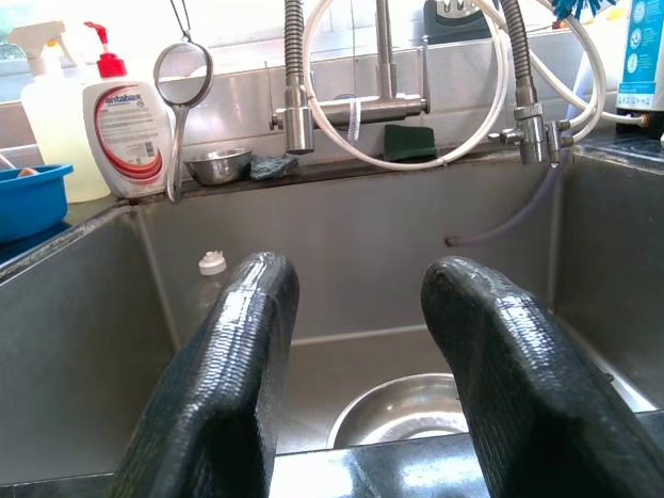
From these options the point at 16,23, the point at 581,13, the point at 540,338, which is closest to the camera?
the point at 540,338

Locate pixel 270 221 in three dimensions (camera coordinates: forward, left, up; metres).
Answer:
(0.517, 0.074, 0.033)

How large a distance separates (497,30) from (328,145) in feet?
0.784

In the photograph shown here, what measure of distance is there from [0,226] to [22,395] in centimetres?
15.3

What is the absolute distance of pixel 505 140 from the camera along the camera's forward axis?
1.261ft

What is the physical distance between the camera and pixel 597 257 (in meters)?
0.456

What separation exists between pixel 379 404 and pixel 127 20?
554 mm

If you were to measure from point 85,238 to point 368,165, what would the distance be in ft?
1.023

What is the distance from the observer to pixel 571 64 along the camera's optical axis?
50.0 centimetres

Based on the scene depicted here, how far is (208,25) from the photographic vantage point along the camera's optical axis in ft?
1.885

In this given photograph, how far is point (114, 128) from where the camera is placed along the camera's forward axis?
1.595ft

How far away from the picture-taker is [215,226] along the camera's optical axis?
518 mm

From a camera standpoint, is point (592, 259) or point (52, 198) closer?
point (52, 198)

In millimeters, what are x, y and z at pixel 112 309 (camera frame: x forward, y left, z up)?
(440, 224, -62)

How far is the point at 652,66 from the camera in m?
0.432

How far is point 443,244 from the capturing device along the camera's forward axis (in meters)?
0.532

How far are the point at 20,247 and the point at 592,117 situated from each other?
530mm

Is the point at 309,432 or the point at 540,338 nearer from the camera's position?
the point at 540,338

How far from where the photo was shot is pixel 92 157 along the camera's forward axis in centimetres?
50.9

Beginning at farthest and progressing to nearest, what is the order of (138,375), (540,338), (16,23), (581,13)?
(16,23) > (138,375) > (581,13) > (540,338)

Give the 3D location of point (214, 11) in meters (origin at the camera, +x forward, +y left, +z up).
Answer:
(0.570, 0.156, 0.317)

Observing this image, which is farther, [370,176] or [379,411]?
[370,176]

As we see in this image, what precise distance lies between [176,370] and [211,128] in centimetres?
52.7
